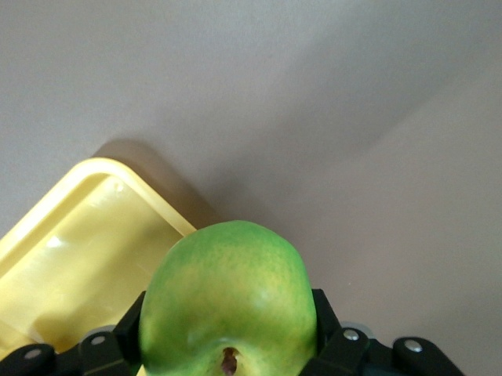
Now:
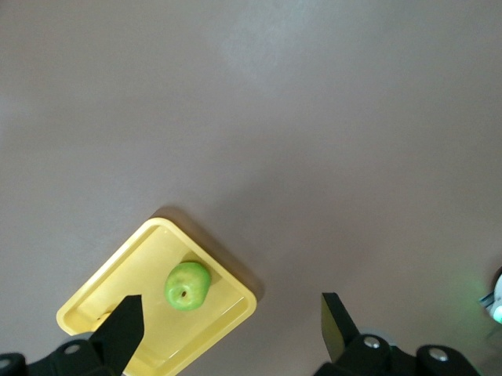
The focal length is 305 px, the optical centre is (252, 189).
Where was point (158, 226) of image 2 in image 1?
[106, 176]
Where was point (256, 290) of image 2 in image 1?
hidden
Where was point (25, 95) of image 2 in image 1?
out of view
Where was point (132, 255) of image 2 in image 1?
[56, 230]
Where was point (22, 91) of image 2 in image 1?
out of view
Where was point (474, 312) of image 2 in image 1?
out of view
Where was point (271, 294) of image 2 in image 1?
hidden
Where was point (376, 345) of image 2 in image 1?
on the gripper
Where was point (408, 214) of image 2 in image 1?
out of view
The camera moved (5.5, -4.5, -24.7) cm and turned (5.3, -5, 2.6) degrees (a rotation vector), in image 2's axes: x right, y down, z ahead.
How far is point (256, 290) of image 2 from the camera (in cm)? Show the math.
In image 1: hidden, so can't triangulate
Depth ≈ 59.1 cm
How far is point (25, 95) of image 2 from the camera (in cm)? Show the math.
In image 1: out of view, so can't triangulate
Depth ≈ 48.7 cm
